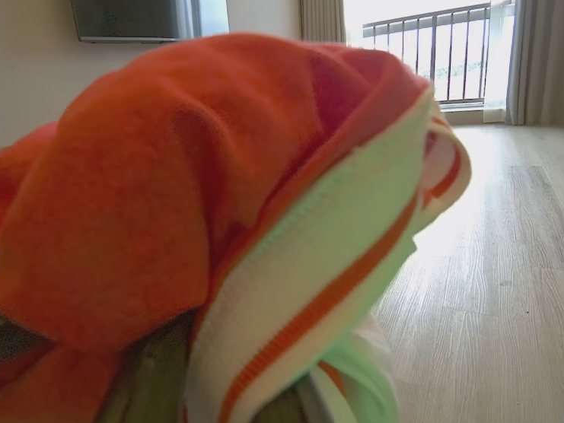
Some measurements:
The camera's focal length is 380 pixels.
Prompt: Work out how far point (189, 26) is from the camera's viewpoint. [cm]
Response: Approximately 199.0 cm.

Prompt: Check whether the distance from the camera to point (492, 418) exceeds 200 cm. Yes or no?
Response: No

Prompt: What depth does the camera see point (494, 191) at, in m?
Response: The camera is 1.809 m from point (494, 191).

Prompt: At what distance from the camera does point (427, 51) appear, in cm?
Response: 322.6 cm, roughly.

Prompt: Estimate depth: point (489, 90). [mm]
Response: Around 3117 mm.

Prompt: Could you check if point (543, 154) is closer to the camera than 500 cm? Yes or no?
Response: Yes

